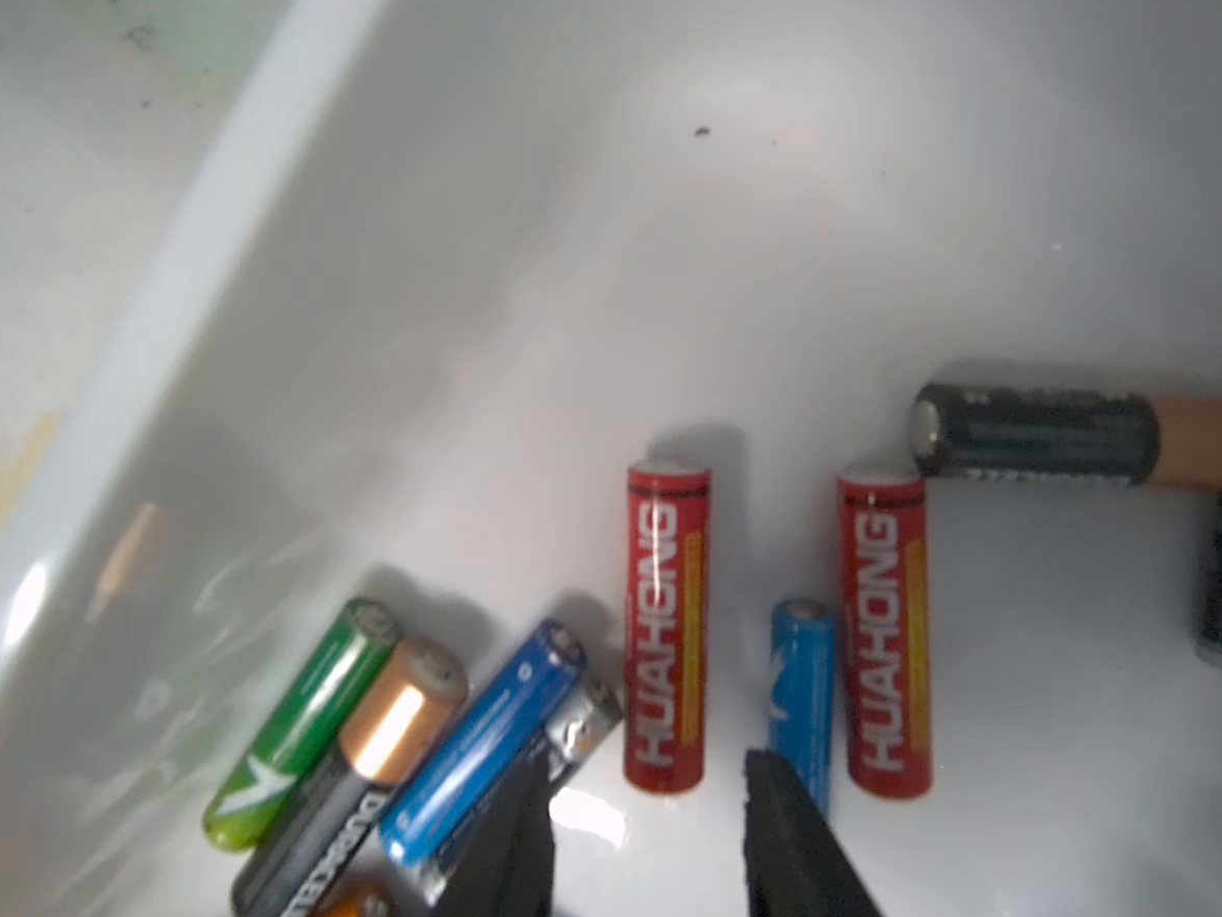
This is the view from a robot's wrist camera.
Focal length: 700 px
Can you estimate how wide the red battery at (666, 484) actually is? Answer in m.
0.013 meters.
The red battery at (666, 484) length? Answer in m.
0.052 meters.
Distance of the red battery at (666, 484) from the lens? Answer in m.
0.108 meters.
